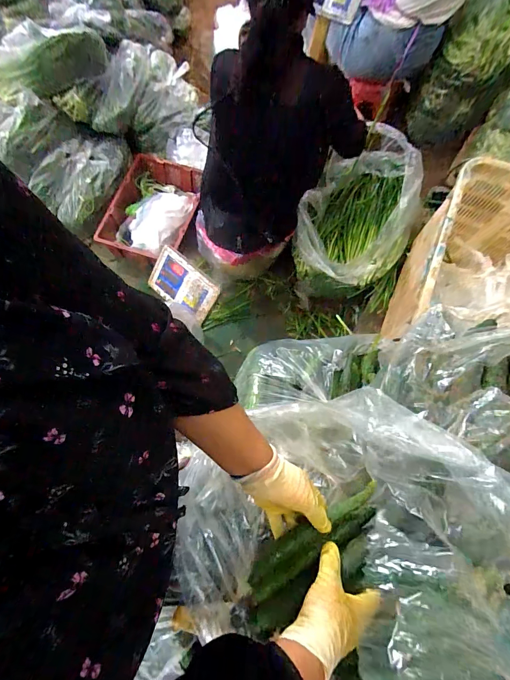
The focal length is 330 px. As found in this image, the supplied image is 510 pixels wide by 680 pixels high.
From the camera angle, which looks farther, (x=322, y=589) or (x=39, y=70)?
(x=39, y=70)

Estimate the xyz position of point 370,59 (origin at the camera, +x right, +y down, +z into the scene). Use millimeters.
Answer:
(465, -1182, 1670)

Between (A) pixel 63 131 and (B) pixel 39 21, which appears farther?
(A) pixel 63 131

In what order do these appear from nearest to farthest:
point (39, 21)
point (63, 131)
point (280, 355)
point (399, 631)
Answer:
1. point (399, 631)
2. point (280, 355)
3. point (39, 21)
4. point (63, 131)

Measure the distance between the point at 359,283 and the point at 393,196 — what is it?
0.39m

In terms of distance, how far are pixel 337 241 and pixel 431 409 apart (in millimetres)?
1013

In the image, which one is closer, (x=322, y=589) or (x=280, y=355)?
(x=322, y=589)

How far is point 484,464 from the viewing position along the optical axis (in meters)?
0.43

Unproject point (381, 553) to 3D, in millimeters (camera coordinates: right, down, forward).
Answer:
(147, 261, 398)

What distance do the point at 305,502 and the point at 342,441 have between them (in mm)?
180

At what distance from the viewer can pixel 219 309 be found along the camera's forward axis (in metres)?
1.46

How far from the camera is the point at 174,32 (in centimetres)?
186.8

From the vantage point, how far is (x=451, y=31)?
63.97 inches

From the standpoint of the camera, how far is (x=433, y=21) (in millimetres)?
1585

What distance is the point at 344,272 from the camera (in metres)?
1.34

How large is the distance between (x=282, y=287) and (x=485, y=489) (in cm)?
112.8

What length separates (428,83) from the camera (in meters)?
1.73

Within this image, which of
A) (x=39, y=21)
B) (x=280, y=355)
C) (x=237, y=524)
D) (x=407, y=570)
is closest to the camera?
(x=407, y=570)

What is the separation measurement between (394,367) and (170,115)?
4.893 feet

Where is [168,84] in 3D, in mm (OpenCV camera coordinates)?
(-400, -1088, 1545)

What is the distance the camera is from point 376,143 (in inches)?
56.93

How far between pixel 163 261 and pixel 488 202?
1.09m

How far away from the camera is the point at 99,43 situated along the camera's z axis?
1306 millimetres
